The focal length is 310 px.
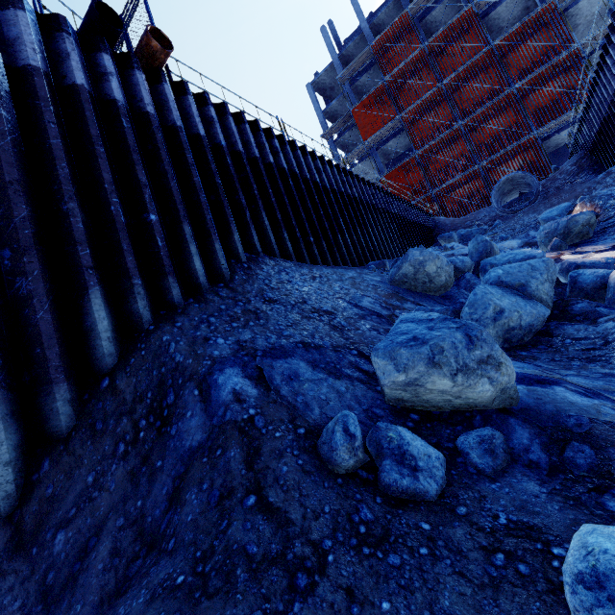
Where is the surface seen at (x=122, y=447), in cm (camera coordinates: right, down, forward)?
(-170, 129, 283)

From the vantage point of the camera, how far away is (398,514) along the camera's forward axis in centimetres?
189

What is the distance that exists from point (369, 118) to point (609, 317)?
3256 cm

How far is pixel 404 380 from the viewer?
7.44 ft

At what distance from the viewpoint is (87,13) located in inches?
190

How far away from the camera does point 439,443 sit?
2414 mm

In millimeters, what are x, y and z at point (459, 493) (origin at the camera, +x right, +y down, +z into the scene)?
(971, 1185, 1960)

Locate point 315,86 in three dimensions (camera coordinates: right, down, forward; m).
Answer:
(0.98, -26.67, 37.03)

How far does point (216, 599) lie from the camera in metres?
1.60

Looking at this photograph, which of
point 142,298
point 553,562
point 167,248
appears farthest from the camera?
point 167,248

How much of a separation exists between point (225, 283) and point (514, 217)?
1627cm

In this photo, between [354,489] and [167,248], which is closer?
[354,489]

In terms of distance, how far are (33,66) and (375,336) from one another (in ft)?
18.5

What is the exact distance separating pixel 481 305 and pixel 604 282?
8.35ft

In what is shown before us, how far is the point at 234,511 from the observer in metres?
2.01

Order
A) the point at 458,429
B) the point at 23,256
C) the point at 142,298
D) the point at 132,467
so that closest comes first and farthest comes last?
the point at 458,429 → the point at 132,467 → the point at 23,256 → the point at 142,298

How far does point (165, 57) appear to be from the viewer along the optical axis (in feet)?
18.4

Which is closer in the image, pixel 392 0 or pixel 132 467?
pixel 132 467

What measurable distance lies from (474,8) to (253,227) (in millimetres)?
32330

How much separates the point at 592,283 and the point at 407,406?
15.2 ft

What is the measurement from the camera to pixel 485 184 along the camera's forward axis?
27.0 meters

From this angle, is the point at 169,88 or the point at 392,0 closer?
the point at 169,88

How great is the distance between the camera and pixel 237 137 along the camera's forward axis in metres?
6.82
